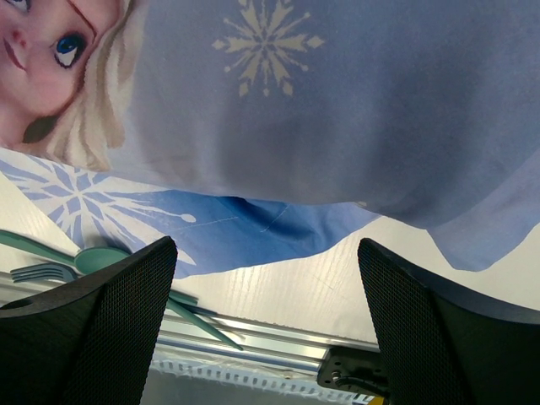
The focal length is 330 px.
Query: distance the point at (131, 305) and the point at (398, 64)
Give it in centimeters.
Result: Approximately 10.5 cm.
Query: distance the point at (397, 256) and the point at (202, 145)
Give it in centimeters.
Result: Approximately 8.3 cm.
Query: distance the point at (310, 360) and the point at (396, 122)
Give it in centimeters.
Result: Approximately 31.0 cm.
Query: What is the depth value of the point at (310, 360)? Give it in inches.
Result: It's roughly 13.6 in from the lens.
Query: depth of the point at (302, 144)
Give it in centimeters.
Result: Its depth is about 11.4 cm.
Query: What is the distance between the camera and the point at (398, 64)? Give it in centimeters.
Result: Somewhere near 9.2 cm.
